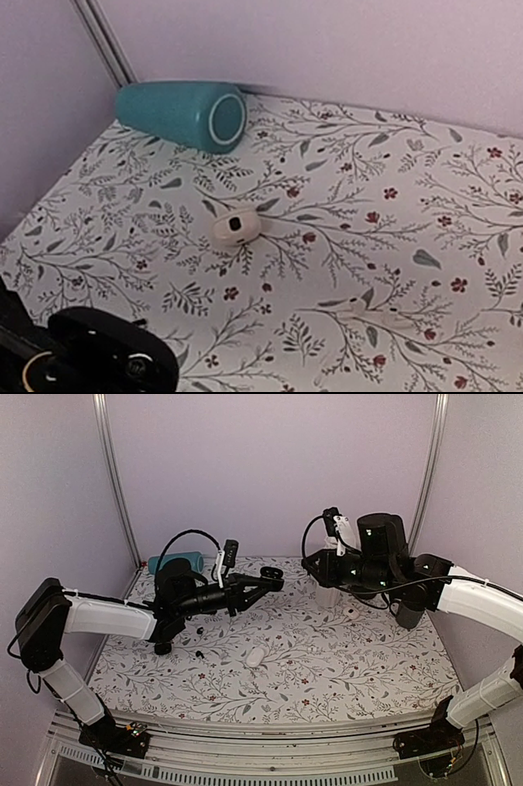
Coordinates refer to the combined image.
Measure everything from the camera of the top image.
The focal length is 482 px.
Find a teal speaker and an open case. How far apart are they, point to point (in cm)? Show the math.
Teal speaker: at (182, 115), depth: about 62.3 cm
Open case: at (94, 388), depth: about 15.4 cm
Difference in the image plane: about 18.9 cm
Depth difference = 62.3 - 15.4 = 46.9 cm
Distance = sqrt(difference in the image plane^2 + depth difference^2) = sqrt(18.9^2 + 46.9^2) = 50.6 cm
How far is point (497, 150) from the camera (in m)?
0.506
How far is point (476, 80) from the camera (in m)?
0.498
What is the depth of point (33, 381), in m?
0.153
